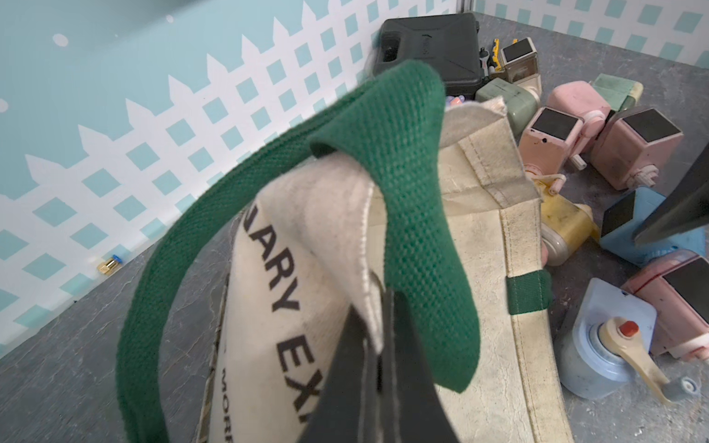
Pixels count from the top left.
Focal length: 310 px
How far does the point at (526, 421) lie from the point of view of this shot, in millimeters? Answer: Approx. 202 millimeters
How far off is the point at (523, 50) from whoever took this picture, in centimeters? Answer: Approx. 49.3 centimeters
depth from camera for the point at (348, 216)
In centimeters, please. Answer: Approx. 8.2 centimeters
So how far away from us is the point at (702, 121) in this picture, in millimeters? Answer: Approx. 490 millimeters
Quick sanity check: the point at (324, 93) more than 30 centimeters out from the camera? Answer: Yep
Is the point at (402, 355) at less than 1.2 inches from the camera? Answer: Nope
